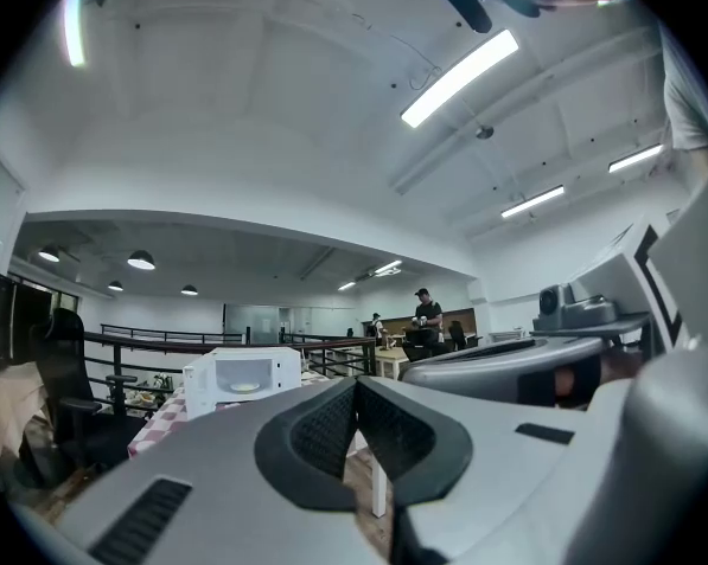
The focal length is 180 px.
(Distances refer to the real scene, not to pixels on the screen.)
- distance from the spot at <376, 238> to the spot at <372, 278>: 14 feet.
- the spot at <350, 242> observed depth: 7 feet.
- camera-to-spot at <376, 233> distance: 8 feet.
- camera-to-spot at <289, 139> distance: 7 feet.
